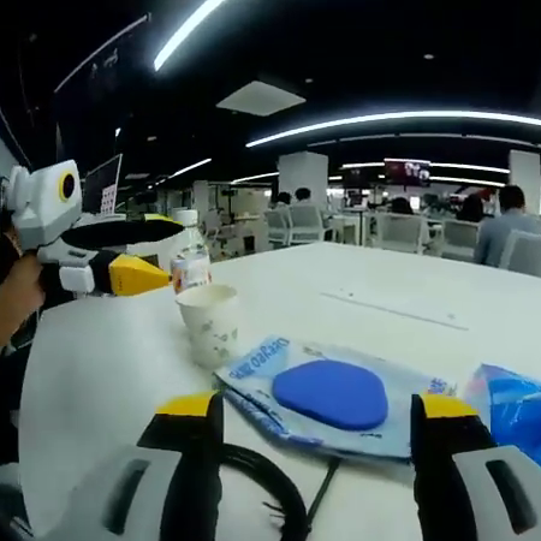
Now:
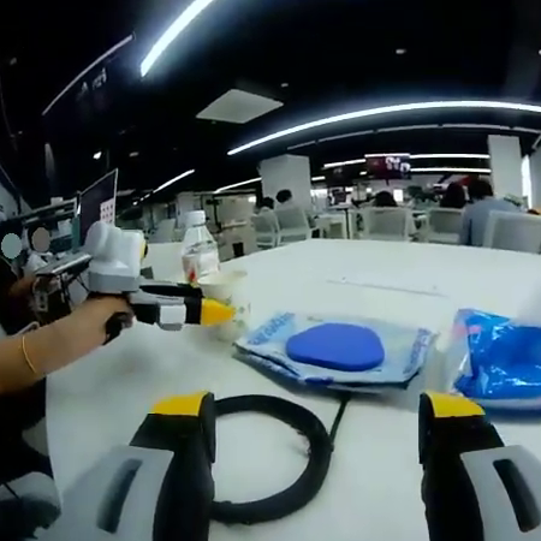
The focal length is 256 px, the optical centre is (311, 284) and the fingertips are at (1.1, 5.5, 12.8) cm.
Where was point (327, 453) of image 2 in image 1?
[303, 535]
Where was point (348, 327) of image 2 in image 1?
[348, 368]
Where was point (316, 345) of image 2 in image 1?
[308, 389]
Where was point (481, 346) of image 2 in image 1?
[507, 420]
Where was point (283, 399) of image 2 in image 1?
[261, 455]
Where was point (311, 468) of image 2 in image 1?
out of view
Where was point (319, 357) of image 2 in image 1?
[309, 407]
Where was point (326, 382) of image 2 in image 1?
[313, 445]
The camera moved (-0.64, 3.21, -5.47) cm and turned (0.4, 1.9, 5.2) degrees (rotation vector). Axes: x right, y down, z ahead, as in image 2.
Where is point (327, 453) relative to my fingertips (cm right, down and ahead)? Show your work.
Match in image 1: (303, 535)
Lens distortion: too large to triangulate
Depth ≈ 14.8 cm
Right of the camera ≈ 1.1 cm
Down from the camera ≈ 11.7 cm
From the fingertips = (right, down, depth) - fingertips = (1.1, 11.7, 14.8) - (1.1, 5.5, 12.8) = (0.0, 6.2, 2.0) cm
Between the fingers? no
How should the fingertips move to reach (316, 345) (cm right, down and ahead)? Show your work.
Match in image 1: (308, 389)
Lens distortion: too large to triangulate
Depth ≈ 27.7 cm
Right of the camera ≈ 0.6 cm
Down from the camera ≈ 6.8 cm
From the fingertips = (right, down, depth) - fingertips = (0.6, 6.8, 27.7) - (1.1, 5.5, 12.8) = (-0.5, 1.3, 14.9) cm
Between the fingers? no
